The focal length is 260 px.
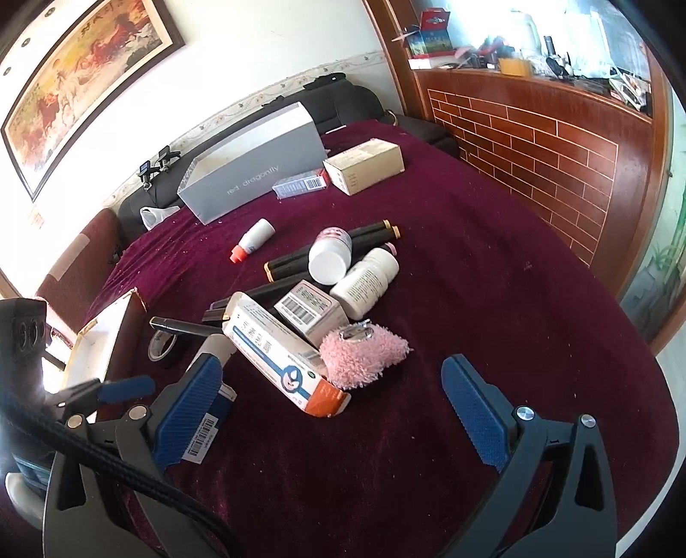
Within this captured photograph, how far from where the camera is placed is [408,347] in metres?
0.183

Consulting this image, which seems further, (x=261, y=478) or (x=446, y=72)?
(x=446, y=72)

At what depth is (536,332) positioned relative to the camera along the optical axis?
0.146 metres

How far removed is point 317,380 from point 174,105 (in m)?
1.868

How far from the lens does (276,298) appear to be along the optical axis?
26.4 cm

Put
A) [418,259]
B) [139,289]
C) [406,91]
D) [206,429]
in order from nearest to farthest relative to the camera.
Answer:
[206,429] → [418,259] → [139,289] → [406,91]

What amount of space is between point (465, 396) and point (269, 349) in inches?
5.71

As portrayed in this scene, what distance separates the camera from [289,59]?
1201 millimetres

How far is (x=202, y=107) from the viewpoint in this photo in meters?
1.271

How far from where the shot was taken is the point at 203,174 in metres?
0.549

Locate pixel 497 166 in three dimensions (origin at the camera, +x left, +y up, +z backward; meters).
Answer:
(-0.636, 0.439, -0.783)

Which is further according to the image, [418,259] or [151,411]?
[418,259]

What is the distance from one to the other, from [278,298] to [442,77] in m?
1.141

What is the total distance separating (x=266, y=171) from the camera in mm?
441

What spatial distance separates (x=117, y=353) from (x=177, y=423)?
0.306 meters

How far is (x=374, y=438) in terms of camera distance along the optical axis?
0.146 meters

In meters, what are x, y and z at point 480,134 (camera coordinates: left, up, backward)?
(-0.581, 0.566, -0.778)

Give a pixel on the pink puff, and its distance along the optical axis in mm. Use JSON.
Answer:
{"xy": [362, 350], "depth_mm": 158}
